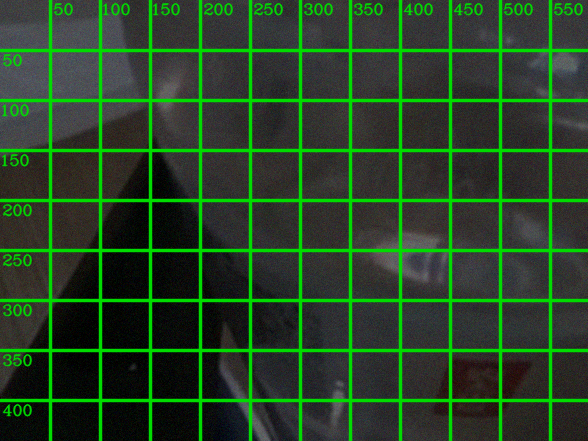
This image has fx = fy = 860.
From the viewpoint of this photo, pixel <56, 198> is 26 cm away.
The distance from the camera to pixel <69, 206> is 26 cm.
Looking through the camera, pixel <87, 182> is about 27 cm away.
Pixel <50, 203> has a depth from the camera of 26 cm.
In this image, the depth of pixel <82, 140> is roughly 27 cm.
